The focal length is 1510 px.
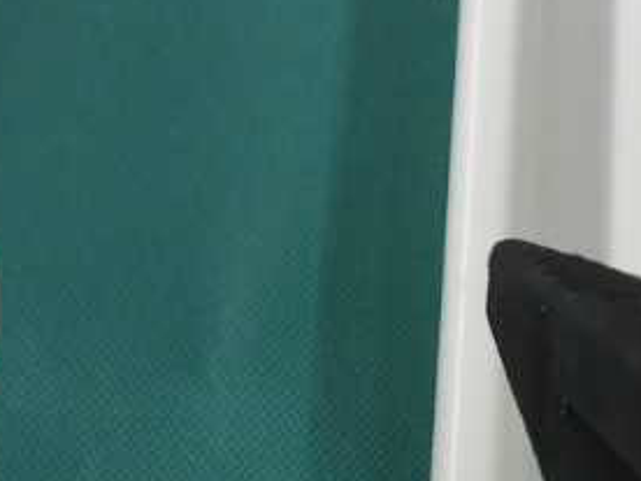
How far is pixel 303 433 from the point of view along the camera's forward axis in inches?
10.38

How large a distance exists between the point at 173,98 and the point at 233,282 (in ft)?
0.12

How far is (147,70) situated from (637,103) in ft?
0.31

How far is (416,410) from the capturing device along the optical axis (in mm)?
268

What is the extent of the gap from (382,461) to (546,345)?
0.13 m

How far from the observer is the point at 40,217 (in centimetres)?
26.6

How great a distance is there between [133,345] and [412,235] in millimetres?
55

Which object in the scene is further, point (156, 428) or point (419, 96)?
point (419, 96)

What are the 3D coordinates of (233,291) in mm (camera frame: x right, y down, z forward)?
(-16, 9, 269)

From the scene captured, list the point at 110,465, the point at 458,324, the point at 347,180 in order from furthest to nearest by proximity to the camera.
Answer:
the point at 347,180
the point at 110,465
the point at 458,324

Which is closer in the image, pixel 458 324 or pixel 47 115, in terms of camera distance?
pixel 458 324

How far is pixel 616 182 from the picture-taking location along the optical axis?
28.7 centimetres

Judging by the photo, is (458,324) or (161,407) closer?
(458,324)

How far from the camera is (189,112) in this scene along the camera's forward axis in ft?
0.91

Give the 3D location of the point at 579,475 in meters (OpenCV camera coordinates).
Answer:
(0.022, 0.020, 0.132)

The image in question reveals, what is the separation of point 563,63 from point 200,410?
0.10 meters

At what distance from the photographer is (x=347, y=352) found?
0.883 ft

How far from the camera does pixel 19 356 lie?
10.18 inches

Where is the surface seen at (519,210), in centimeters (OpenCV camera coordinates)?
(3.1, -0.5, 23.9)

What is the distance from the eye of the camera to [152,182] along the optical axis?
0.27 meters

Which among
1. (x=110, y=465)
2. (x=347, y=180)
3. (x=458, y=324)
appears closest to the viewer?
(x=458, y=324)

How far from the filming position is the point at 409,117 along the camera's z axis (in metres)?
0.28

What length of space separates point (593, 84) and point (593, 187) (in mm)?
21
